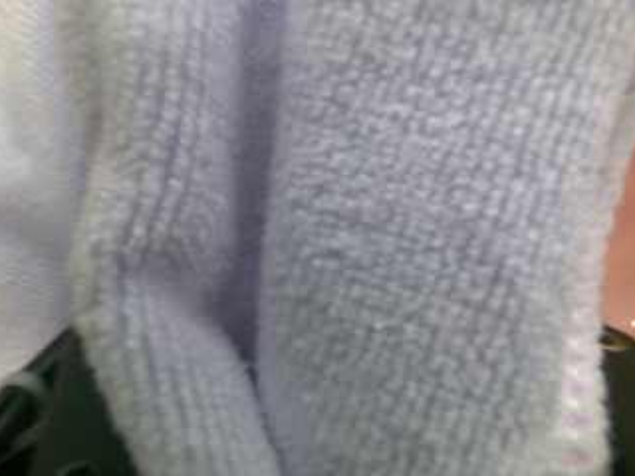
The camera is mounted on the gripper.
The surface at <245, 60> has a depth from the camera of 2.4 inches.
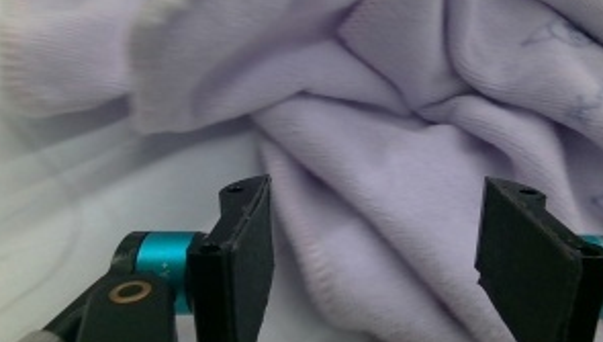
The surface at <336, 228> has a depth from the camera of 5.4 inches.
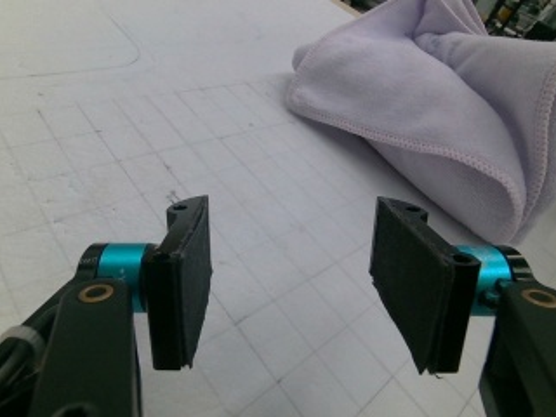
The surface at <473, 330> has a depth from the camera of 6.9 inches.
